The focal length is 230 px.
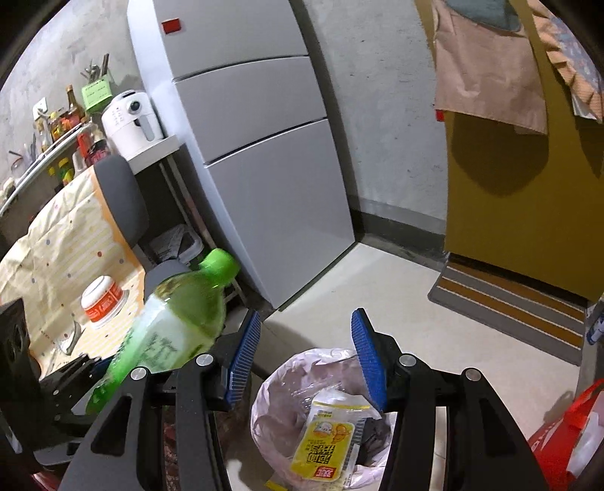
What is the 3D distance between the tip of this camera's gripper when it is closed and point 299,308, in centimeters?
78.8

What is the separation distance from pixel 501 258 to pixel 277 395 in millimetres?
807

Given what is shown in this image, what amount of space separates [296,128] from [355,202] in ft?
1.577

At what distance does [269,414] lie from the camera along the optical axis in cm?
35.4

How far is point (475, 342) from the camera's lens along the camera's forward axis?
56.7 centimetres

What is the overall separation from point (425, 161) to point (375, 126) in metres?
0.226

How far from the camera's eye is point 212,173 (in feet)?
1.874

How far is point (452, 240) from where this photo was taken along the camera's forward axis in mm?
719

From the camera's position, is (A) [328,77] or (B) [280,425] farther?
(A) [328,77]

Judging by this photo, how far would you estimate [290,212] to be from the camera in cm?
79.5

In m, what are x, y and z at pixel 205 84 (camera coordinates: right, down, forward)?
(-0.268, -0.468, 0.462)

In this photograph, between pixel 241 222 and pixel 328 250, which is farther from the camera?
pixel 328 250

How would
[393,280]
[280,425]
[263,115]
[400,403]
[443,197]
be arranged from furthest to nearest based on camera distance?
[393,280] → [443,197] → [263,115] → [280,425] → [400,403]

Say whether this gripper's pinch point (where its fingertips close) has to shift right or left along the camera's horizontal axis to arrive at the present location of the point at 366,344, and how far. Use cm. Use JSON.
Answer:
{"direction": "right", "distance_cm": 2.5}

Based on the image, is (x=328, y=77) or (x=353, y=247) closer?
(x=328, y=77)

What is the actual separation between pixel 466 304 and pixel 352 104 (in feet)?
2.772

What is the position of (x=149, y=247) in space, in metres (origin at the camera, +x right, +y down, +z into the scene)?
(-0.429, -0.025, 0.546)

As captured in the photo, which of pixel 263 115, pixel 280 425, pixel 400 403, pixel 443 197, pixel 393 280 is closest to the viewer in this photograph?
pixel 400 403

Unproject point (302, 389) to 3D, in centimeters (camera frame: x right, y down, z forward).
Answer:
(-0.4, 27.7, 43.2)

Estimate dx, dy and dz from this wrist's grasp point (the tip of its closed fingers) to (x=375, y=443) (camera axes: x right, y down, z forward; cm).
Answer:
(11.6, 27.1, 15.2)

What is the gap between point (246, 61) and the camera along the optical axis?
0.508m

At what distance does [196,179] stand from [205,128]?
0.616 feet

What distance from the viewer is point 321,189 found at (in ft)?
2.809

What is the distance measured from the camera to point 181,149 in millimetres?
613

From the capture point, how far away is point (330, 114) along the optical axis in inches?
32.81

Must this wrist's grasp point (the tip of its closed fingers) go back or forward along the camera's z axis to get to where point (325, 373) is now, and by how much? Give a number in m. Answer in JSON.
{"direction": "forward", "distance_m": 0.300}

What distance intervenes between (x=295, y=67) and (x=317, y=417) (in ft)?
3.148
